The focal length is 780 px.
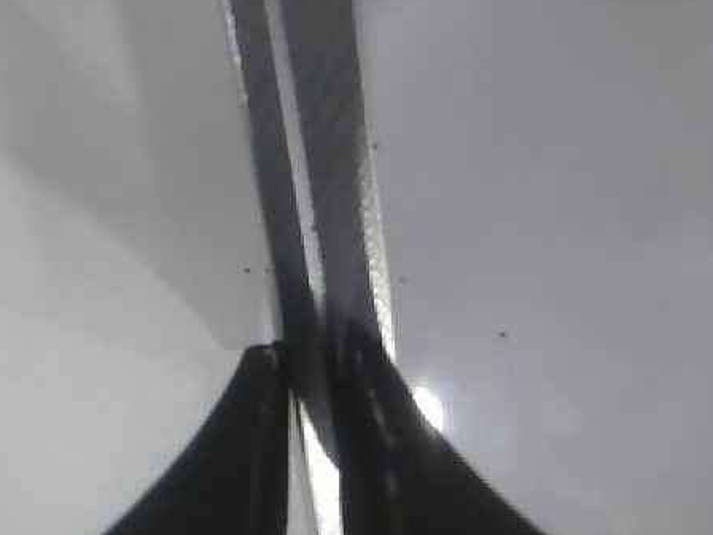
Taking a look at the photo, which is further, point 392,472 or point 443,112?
point 443,112

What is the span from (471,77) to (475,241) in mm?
27

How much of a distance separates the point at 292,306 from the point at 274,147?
0.99 inches

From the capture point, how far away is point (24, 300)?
12.4cm

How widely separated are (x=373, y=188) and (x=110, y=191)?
41 millimetres

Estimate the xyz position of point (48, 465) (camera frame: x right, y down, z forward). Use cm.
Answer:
(-5.5, 3.5, 14.1)

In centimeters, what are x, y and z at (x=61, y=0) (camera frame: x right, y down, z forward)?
(-4.1, -3.7, 10.4)

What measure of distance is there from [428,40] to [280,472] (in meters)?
0.063

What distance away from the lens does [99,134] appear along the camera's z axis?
0.373 feet

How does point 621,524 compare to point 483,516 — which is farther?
point 621,524

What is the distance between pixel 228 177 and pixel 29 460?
0.067 m

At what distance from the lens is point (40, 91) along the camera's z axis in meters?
0.109

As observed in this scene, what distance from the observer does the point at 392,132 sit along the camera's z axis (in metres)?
0.115

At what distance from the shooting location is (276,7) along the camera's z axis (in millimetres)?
99

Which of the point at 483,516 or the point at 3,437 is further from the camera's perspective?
the point at 3,437

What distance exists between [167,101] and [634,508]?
0.381 feet

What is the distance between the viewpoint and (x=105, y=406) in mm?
136

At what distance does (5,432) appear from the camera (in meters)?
0.136

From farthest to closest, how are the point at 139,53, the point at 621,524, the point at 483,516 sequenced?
the point at 621,524
the point at 139,53
the point at 483,516

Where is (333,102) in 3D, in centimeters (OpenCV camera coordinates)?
(-0.3, -2.3, 10.7)

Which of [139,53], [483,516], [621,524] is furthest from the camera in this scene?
[621,524]

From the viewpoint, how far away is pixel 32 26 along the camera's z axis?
0.344 ft

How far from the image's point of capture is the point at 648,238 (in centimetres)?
13.2
